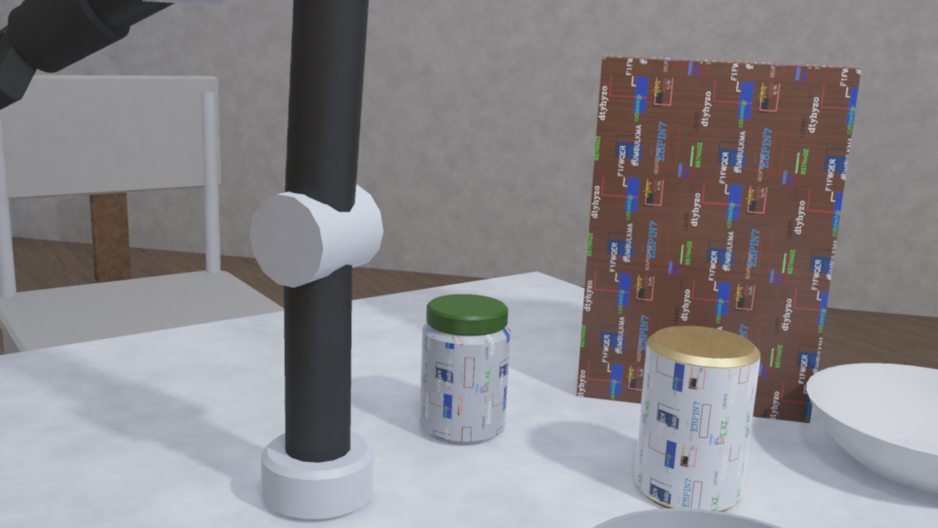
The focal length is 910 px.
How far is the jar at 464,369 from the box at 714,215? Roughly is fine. Estimated: 0.24 m.
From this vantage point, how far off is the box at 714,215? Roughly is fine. It's roughly 0.73 m from the lens.
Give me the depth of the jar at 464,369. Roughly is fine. 0.67 m from the camera.
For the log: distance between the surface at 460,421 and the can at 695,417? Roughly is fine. It's about 0.18 m.
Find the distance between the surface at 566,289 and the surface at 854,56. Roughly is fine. Close to 2.54 m.
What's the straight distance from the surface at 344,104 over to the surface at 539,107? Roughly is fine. Around 2.98 m, point to point.
